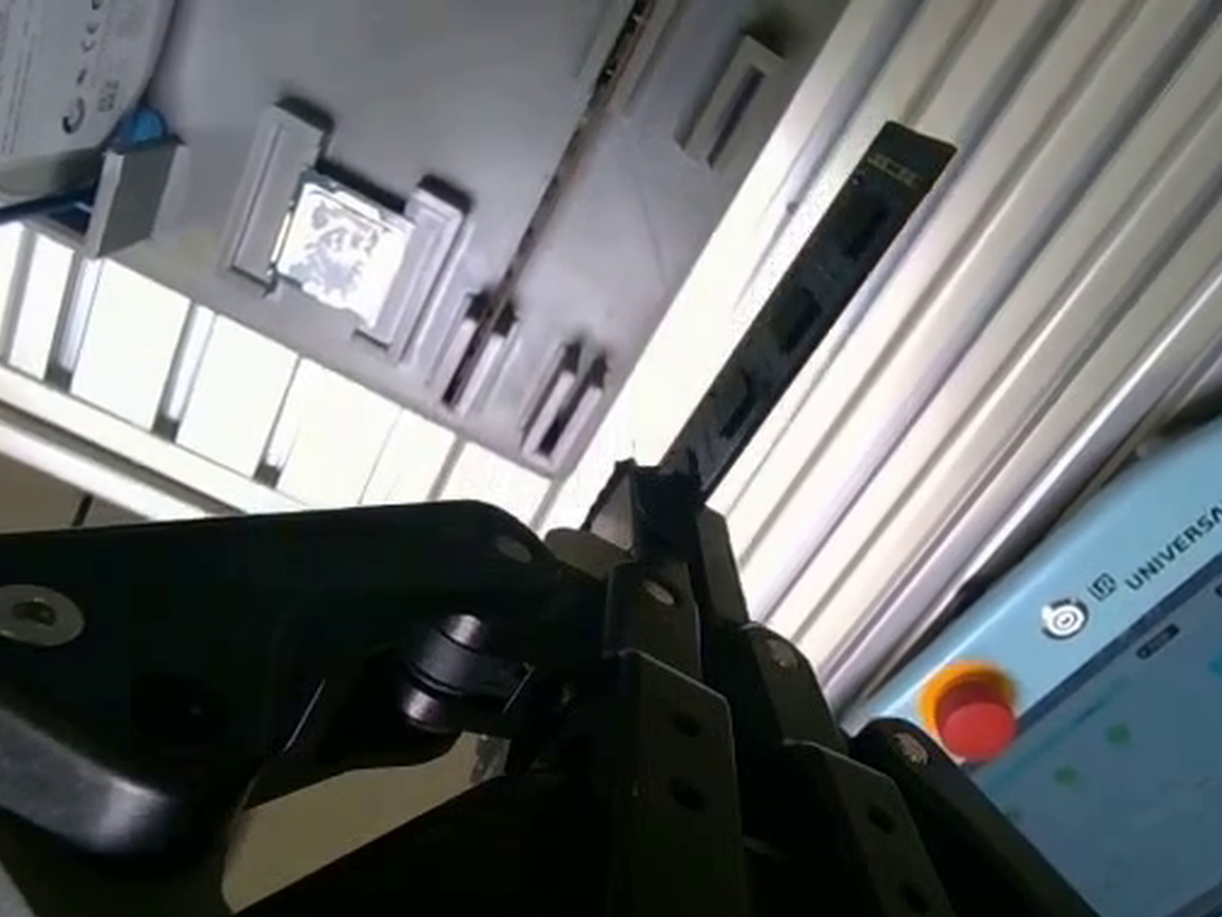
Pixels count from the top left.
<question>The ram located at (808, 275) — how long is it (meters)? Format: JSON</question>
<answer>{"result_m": 0.059}</answer>
